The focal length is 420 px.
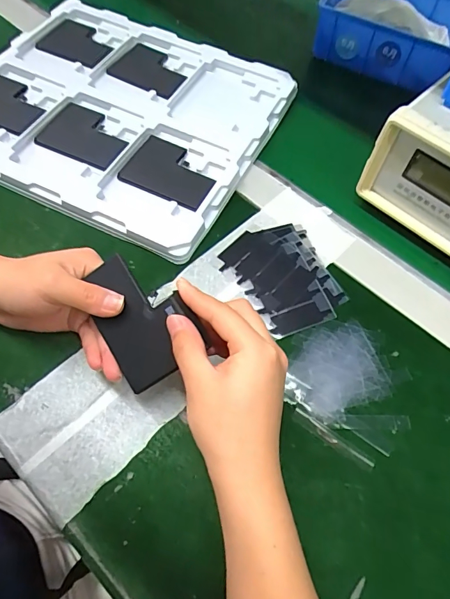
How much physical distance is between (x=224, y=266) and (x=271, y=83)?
9.87 inches

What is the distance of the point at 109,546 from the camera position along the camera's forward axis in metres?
0.265

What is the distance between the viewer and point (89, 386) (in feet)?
1.034

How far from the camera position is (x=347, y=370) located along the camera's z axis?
0.334 m

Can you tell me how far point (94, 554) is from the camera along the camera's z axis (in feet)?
0.861

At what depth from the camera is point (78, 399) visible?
309mm

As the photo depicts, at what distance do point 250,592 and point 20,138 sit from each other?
43.5cm

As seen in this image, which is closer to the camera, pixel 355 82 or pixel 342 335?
pixel 342 335

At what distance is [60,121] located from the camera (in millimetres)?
436

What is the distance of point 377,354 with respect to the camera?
34.3cm

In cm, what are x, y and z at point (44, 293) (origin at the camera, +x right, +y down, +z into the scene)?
(-11.9, -0.4, 27.4)

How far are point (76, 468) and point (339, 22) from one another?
541 millimetres

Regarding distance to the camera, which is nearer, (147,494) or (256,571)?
(256,571)

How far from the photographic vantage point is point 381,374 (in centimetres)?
33.5

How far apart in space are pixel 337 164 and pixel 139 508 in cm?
41.9

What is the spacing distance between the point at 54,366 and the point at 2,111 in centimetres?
29.5

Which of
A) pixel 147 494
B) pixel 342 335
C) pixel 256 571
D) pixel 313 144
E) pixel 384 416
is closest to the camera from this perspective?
pixel 256 571

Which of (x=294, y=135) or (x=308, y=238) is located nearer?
(x=308, y=238)

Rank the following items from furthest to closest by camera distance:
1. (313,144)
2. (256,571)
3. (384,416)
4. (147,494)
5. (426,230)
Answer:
(313,144), (426,230), (384,416), (147,494), (256,571)

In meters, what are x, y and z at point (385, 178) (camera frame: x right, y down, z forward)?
(0.149, -0.113, 0.387)

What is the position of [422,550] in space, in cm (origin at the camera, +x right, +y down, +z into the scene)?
(13.1, 16.6, 27.5)

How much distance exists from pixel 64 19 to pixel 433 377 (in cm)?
57.7

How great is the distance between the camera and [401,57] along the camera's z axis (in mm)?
502
